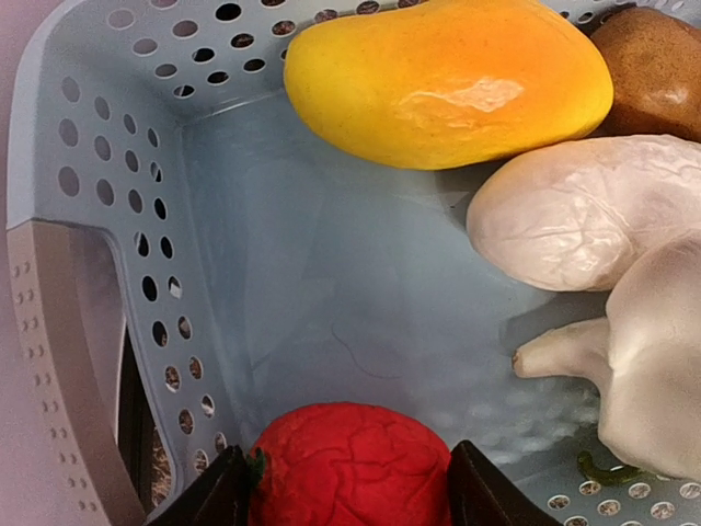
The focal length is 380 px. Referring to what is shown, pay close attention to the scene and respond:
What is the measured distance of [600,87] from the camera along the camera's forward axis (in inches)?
3.67

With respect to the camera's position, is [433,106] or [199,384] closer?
[433,106]

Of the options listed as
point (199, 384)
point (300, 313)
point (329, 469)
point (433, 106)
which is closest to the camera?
point (329, 469)

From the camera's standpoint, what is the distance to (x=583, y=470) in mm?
116

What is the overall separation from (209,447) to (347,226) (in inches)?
3.72

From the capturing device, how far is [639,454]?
7.9 cm

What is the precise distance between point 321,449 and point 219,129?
131mm

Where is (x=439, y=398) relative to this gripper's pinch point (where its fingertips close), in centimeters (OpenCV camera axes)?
(3.5, -0.3, 4.2)

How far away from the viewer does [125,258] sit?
0.101 m

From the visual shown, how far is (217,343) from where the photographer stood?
0.141 meters

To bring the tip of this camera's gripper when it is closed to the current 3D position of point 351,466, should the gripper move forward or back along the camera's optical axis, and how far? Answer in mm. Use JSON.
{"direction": "back", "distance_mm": 19}

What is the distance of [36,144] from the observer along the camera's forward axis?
2.81 inches

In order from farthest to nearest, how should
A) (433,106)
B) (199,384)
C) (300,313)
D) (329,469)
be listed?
(300,313) → (199,384) → (433,106) → (329,469)

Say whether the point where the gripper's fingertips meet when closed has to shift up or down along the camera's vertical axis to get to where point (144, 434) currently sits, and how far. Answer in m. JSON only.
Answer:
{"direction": "down", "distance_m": 0.024}

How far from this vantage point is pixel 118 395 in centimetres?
14.6

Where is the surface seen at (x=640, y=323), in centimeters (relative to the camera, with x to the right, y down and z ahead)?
(8.3, 1.7, 8.1)

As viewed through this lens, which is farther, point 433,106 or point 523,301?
point 523,301

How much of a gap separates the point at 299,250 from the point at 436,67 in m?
0.082

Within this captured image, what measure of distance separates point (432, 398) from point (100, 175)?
138 mm

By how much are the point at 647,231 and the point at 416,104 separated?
7.9cm

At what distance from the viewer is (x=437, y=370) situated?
5.32 inches

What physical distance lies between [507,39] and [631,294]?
8.1cm

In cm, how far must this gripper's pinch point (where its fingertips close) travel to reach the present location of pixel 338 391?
4.6

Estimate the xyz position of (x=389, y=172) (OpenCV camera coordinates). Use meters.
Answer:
(0.018, -0.035, 0.140)

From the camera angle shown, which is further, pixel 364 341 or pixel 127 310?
pixel 364 341

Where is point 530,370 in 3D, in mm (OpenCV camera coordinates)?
(69, 39, 121)

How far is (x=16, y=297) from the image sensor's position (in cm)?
6.7
